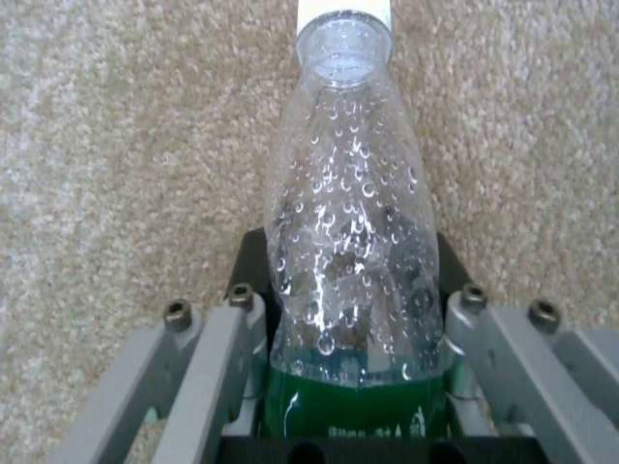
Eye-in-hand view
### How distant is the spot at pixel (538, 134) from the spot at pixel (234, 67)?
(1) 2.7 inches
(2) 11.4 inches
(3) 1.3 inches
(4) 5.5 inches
4

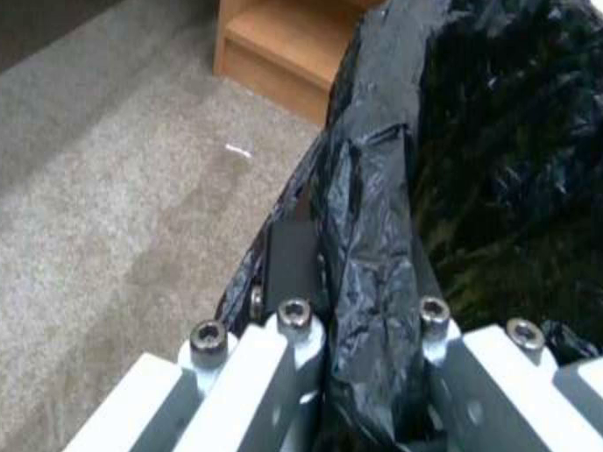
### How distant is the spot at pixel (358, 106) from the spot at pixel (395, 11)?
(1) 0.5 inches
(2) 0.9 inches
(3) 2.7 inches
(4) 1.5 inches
4

